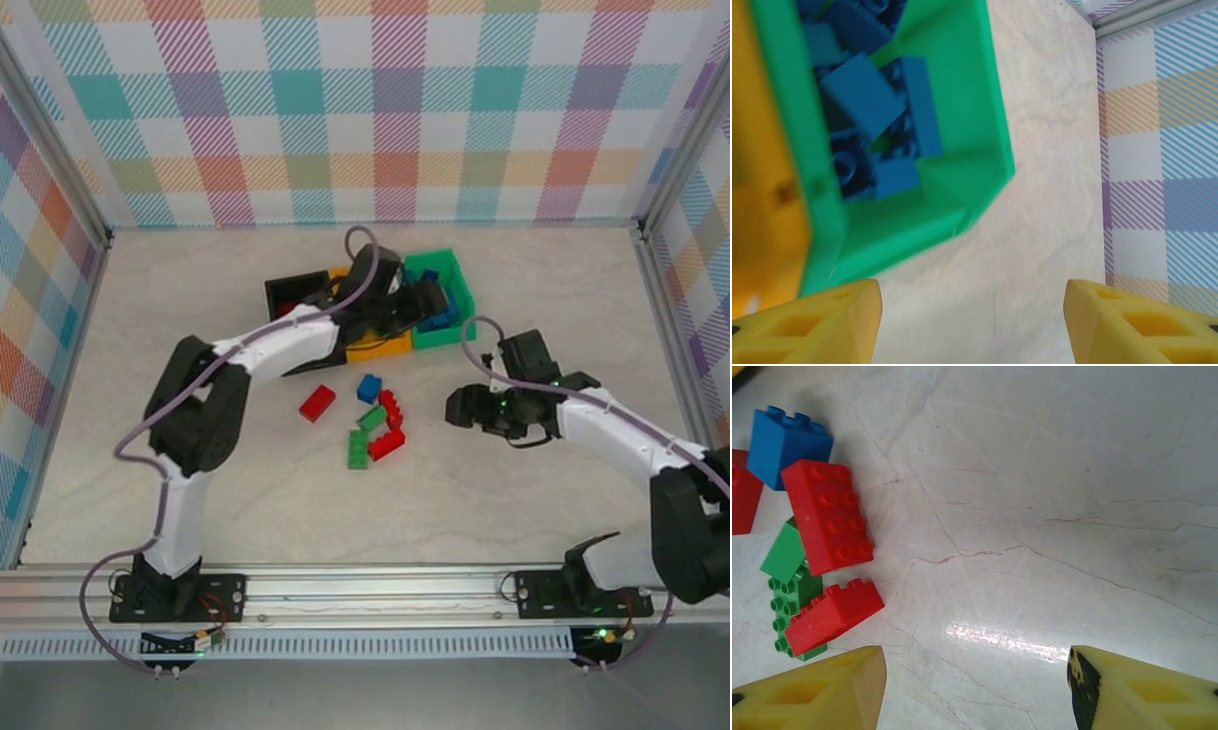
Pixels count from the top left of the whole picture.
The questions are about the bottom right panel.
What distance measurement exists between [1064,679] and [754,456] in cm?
21.9

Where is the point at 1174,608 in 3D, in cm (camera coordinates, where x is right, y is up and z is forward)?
(7.9, -2.3, 11.4)

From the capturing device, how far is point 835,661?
0.079 metres

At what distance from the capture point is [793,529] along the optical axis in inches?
6.87

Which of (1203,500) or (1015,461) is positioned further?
(1015,461)

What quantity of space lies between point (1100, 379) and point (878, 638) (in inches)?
7.45

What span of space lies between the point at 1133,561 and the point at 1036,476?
0.175 ft

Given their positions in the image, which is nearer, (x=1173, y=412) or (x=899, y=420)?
(x=1173, y=412)

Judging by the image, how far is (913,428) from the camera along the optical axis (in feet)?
0.527

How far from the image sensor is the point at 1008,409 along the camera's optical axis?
134 mm

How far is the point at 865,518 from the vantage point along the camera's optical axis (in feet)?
0.619

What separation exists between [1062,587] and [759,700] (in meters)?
0.113

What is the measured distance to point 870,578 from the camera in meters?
0.194

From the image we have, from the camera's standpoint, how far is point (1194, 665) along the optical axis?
114 mm

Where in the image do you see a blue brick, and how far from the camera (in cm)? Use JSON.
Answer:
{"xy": [788, 446], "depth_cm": 17.1}

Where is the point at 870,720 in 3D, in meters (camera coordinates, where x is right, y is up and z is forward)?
(-0.028, -0.047, 0.081)

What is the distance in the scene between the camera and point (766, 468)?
7.04 inches

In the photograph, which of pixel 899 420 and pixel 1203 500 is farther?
pixel 899 420
